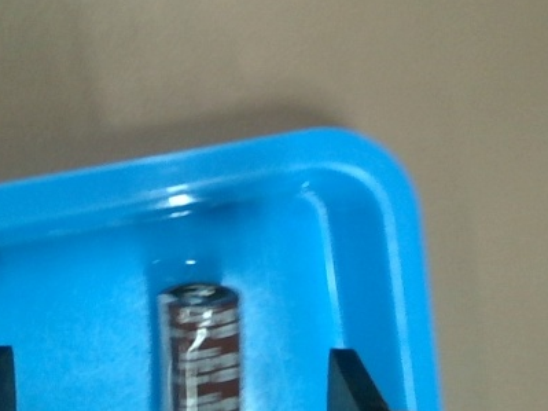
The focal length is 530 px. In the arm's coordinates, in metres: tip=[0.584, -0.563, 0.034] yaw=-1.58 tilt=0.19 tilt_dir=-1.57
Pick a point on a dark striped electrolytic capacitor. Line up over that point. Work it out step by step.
Dark striped electrolytic capacitor: at (201, 378)
Spot straight below the gripper: (165, 355)
Gap right in the image ~ 0.011 m
Gap up in the image ~ -0.007 m
Image right, in the arm's axes = (cos(yaw), sin(yaw)) = (cos(-1.58), sin(-1.58)) = (-0.009, -1.000)
Image up, in the arm's axes = (-sin(yaw), cos(yaw)) = (1.000, -0.009)
Move = gap right * image right + gap up * image up = 0.011 * (-0.009, -1.000) + (-0.007) * (1.000, -0.009) = (-0.007, -0.011) m
Goal = tip + move = (0.584, -0.563) + (-0.007, -0.011) = (0.577, -0.574) m
Distance to move = sqrt((-0.007)**2 + (-0.011)**2) = 0.013 m
Lined up before the move (within 0.02 m)? 0.013 < 0.02, so yes
